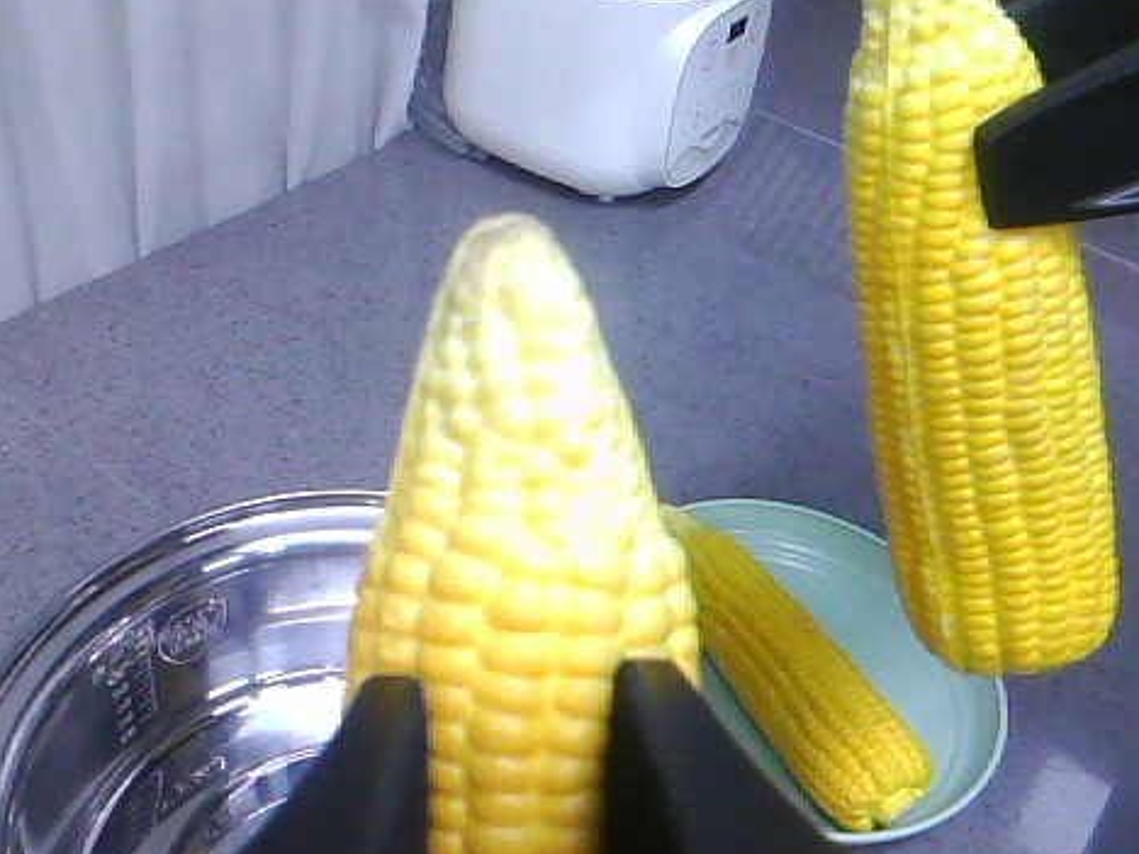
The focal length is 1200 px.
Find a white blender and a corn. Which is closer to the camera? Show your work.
White blender: pixel (607, 32), depth ≈ 80.4 cm
Corn: pixel (526, 568), depth ≈ 11.2 cm
Depths: 11.2 < 80.4
Answer: corn
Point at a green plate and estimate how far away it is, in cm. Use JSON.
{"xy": [828, 563], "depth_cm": 57.1}
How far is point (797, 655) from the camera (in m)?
0.518
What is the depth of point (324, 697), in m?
0.490
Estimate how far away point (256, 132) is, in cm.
82.3
